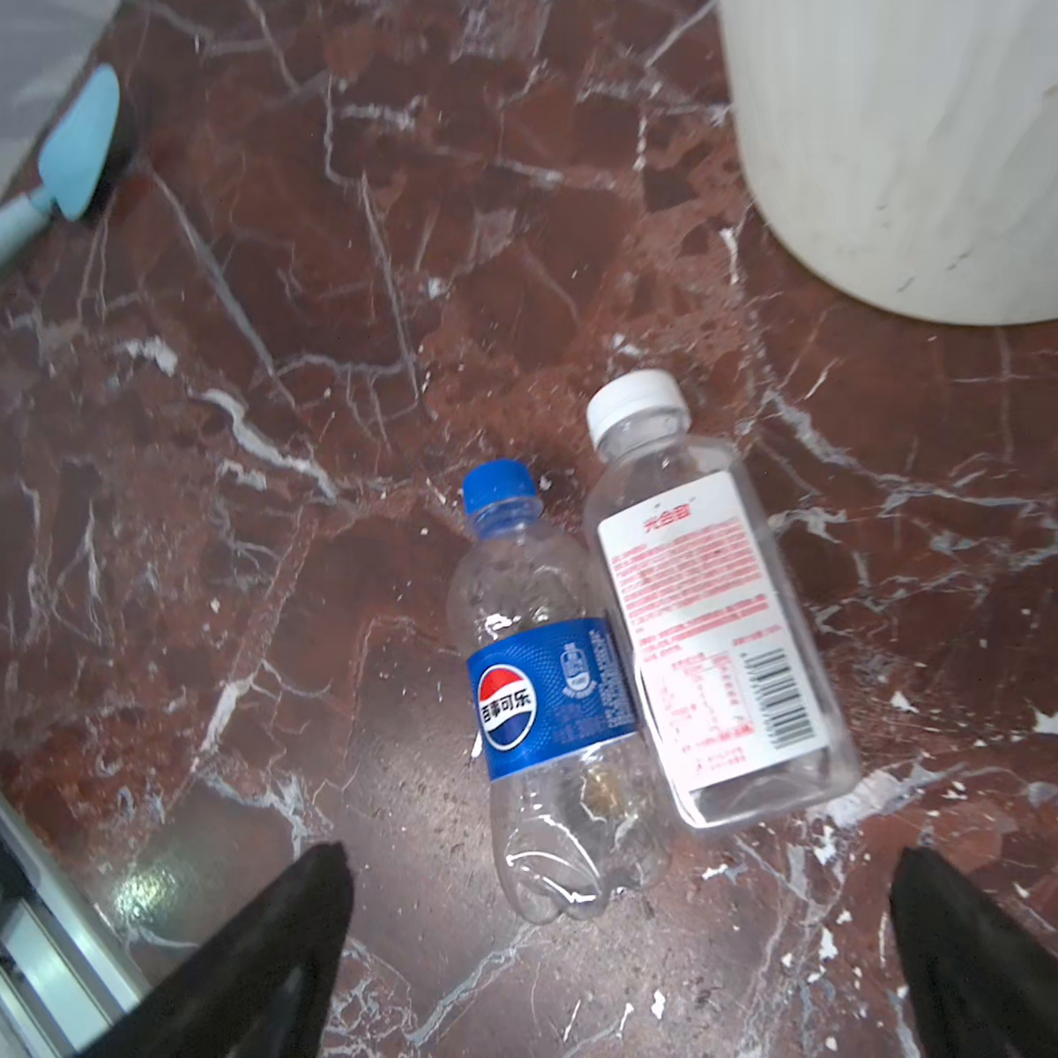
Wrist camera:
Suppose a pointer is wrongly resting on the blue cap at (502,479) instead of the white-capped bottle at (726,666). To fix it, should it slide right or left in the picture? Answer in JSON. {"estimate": "right"}
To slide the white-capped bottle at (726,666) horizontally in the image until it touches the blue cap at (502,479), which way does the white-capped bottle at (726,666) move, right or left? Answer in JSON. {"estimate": "left"}
